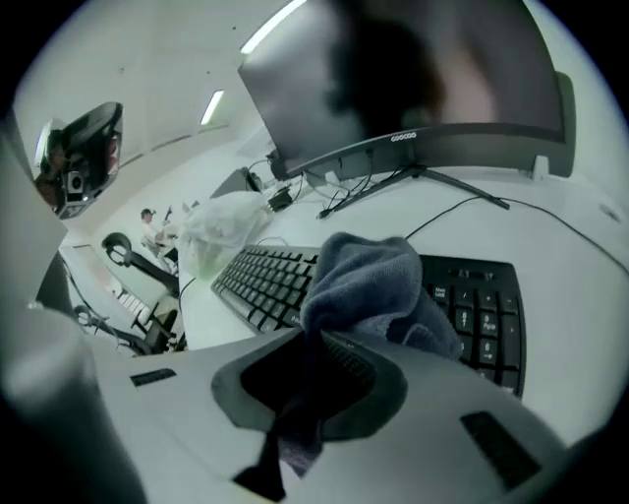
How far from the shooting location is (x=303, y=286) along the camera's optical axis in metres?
0.17

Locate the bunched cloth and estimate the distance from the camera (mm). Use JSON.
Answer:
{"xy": [368, 286], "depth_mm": 102}

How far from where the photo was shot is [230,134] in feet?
11.28

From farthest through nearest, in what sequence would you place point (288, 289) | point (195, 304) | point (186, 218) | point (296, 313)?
point (186, 218) > point (195, 304) > point (288, 289) > point (296, 313)

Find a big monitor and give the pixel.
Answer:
(414, 74)

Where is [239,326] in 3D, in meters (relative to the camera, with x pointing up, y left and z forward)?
(-0.103, 0.108, 0.184)

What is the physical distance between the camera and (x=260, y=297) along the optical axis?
18.3cm

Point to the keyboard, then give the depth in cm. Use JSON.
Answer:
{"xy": [266, 280], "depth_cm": 20.6}

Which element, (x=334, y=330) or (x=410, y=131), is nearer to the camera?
(x=334, y=330)

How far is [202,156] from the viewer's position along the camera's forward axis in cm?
305.2

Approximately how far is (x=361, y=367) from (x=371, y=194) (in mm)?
329

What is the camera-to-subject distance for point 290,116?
26.6 cm

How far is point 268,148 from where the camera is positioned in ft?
12.26

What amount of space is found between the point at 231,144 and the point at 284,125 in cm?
505.8

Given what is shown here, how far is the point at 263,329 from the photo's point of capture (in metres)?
0.15

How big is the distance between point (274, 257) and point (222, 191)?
1.02 meters

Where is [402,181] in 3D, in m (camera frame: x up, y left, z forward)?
(0.167, -0.202, 0.296)

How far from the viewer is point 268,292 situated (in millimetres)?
183

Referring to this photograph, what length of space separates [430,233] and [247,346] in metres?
0.22

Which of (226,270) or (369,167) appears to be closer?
(226,270)
